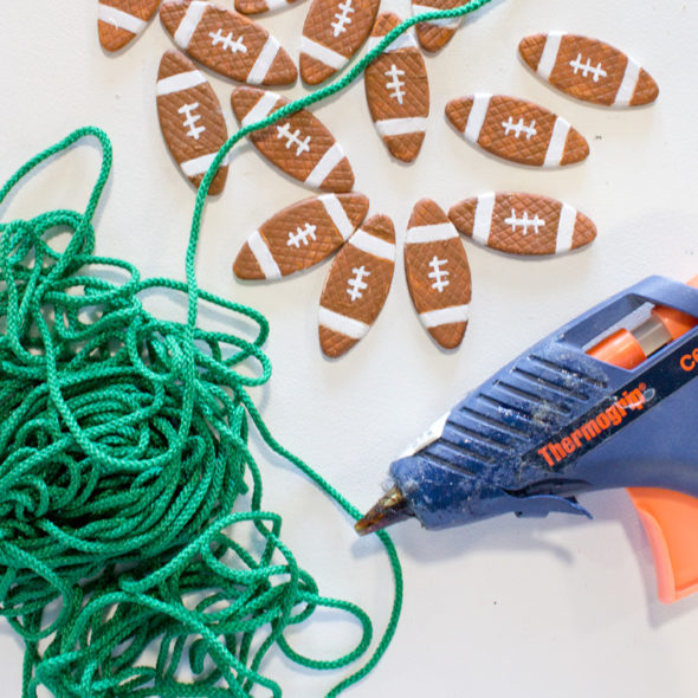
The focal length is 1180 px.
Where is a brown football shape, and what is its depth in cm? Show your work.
Position in the image: (438, 273)
Edge pixels: (424, 199), (451, 348)
Apparent size = sqrt((451 - 424)**2 + (348 - 199)**2) = 151 px
True size ~ 5.1 cm
Distance = focal length * true size / apparent size = 1180 * 5.1 / 151 = 39.9 cm
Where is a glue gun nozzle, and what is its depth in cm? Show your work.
Position in the image: (385, 512)
Edge pixels: (357, 532), (406, 499)
Apparent size = sqrt((406 - 357)**2 + (532 - 499)**2) = 59 px
True size ~ 1.9 cm
Distance = focal length * true size / apparent size = 1180 * 1.9 / 59 = 38.0 cm
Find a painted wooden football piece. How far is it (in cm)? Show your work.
Position in the image: (398, 91)
Edge pixels: (389, 13), (406, 161)
Apparent size = sqrt((406 - 389)**2 + (161 - 13)**2) = 149 px
True size ~ 4.9 cm
Distance = focal length * true size / apparent size = 1180 * 4.9 / 149 = 38.8 cm
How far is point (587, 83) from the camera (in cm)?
39.3
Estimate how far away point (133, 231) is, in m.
0.390
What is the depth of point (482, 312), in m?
0.399
